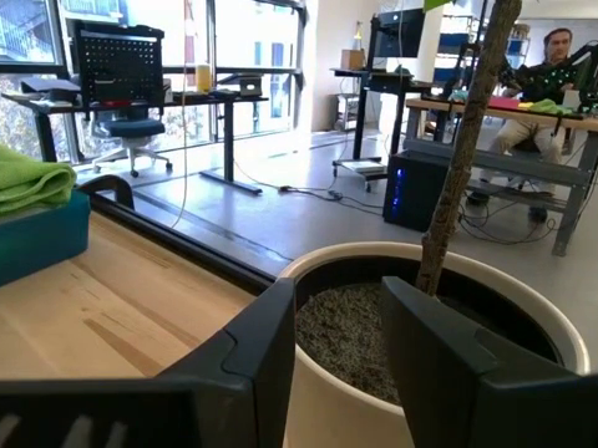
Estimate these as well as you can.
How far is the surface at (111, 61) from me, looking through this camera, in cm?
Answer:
216.3 cm
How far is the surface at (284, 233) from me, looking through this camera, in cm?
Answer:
263.5 cm
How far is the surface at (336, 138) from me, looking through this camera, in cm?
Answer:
528.1 cm
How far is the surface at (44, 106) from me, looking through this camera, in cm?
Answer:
204.2 cm
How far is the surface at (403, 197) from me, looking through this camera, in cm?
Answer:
283.3 cm
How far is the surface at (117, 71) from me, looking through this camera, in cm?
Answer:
220.6 cm
